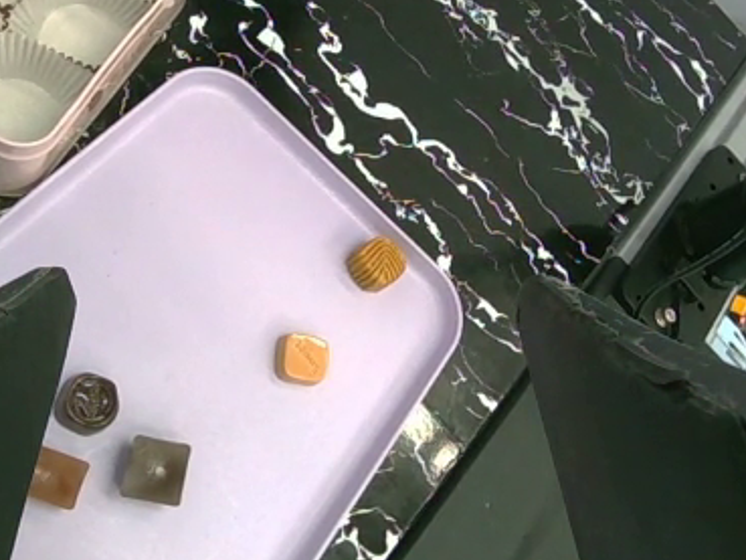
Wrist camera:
Is the Euclidean distance from the gripper fingertips to the tray at (201, 227) greater than 18 cm? Write 1 for yes and 0 for no.
1
Judging by the picture, is the dark square right of the gripper or left of it?
Left
Would moving the gripper ahead by 3 cm carry its fingertips past the dark square? Write 1 for yes and 0 for no.
0
